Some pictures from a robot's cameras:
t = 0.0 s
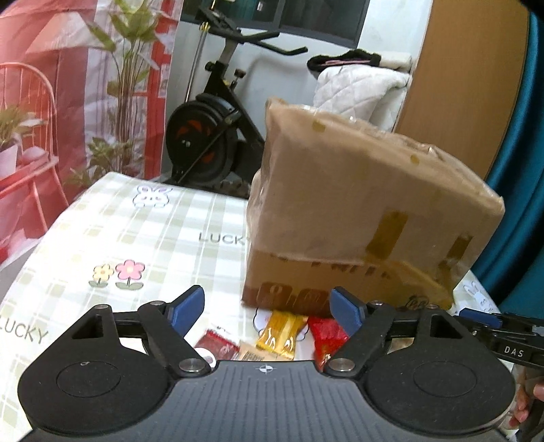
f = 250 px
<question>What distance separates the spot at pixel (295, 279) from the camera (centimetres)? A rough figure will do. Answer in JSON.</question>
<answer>{"value_cm": 27}</answer>
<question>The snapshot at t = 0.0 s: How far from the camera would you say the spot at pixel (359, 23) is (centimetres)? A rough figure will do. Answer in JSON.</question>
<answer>{"value_cm": 95}</answer>
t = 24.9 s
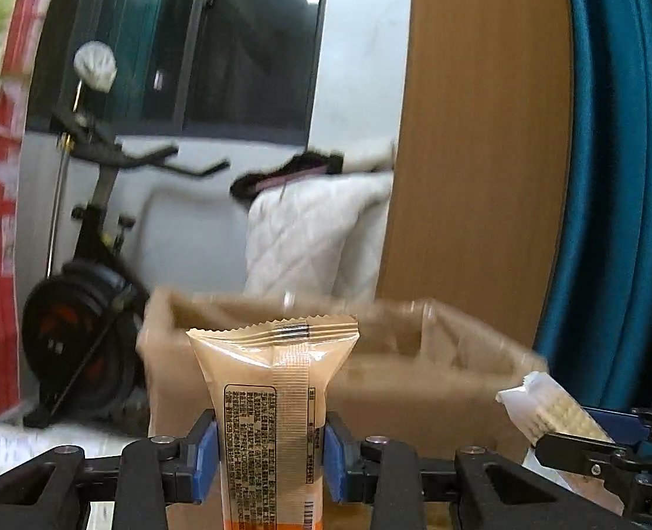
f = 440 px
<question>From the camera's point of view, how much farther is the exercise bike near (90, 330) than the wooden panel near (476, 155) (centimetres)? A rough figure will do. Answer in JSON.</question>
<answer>{"value_cm": 45}</answer>
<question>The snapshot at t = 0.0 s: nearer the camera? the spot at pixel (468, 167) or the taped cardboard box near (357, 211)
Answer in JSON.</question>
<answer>{"value": "taped cardboard box near (357, 211)"}</answer>
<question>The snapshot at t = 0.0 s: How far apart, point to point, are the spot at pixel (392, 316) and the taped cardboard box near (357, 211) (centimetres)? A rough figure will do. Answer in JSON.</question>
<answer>{"value_cm": 14}</answer>
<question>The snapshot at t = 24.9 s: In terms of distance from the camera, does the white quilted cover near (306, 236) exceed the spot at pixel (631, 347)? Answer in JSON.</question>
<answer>{"value": true}</answer>
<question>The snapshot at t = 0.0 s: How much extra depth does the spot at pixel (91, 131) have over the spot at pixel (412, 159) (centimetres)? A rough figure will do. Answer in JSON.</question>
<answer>{"value_cm": 48}</answer>
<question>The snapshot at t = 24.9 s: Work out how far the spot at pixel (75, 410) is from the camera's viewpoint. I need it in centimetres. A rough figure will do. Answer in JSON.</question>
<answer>{"value_cm": 122}</answer>
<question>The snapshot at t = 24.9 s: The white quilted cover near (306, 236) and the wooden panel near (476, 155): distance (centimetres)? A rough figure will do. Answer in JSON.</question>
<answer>{"value_cm": 38}</answer>
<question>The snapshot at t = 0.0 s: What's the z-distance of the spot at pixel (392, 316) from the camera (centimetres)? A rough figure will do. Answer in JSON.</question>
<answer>{"value_cm": 9}</answer>
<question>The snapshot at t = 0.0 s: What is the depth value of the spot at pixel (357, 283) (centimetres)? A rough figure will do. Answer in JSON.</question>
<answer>{"value_cm": 27}</answer>
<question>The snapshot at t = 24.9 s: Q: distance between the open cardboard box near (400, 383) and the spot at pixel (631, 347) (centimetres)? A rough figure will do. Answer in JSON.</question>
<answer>{"value_cm": 55}</answer>
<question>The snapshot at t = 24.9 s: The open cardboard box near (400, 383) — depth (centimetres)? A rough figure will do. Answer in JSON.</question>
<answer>{"value_cm": 26}</answer>
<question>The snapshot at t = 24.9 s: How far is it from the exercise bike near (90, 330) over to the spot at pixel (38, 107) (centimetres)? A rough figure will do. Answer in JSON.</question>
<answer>{"value_cm": 100}</answer>
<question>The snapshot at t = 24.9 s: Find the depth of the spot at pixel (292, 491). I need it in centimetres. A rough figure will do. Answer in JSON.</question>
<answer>{"value_cm": 12}</answer>
